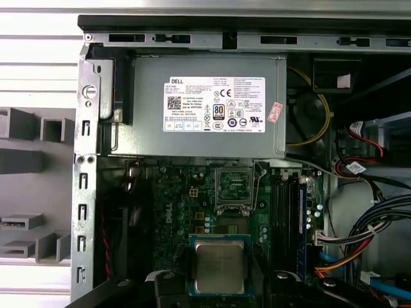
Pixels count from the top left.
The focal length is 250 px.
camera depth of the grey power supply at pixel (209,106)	19.4 cm
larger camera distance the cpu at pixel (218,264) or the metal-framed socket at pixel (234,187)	the metal-framed socket
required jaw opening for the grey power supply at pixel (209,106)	10.5 cm
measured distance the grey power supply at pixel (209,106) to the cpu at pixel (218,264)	11.2 cm
